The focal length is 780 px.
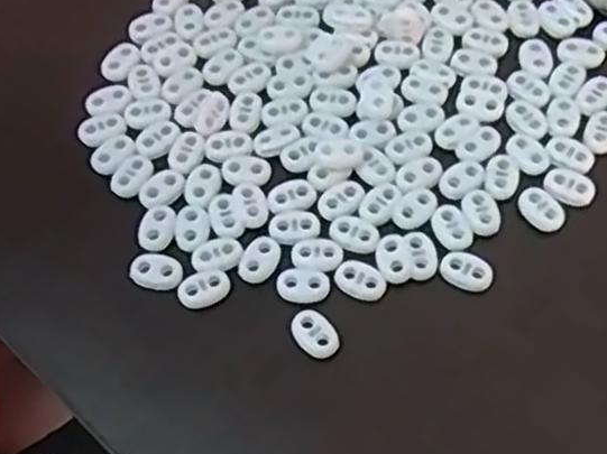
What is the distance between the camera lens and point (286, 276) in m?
0.338

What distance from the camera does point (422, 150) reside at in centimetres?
37.0

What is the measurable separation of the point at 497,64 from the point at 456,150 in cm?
5.8

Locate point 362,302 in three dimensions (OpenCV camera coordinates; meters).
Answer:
(0.026, 0.033, 0.335)

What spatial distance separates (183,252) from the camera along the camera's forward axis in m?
0.347

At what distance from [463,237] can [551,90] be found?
0.310 feet

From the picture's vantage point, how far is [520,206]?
353 mm

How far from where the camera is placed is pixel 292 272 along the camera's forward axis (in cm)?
33.8

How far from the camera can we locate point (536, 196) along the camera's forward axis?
0.354 metres

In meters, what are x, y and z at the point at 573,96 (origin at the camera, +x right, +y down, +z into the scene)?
(0.130, -0.061, 0.384)

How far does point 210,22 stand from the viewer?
0.416m

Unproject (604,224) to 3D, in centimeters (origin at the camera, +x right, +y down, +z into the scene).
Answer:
(13.4, 0.0, 34.8)

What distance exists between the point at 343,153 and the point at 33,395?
86.7 cm

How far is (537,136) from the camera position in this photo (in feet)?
1.222

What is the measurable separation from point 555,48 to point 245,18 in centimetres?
15.6

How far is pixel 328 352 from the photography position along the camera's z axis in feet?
1.050

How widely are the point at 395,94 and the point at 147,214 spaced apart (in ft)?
0.429
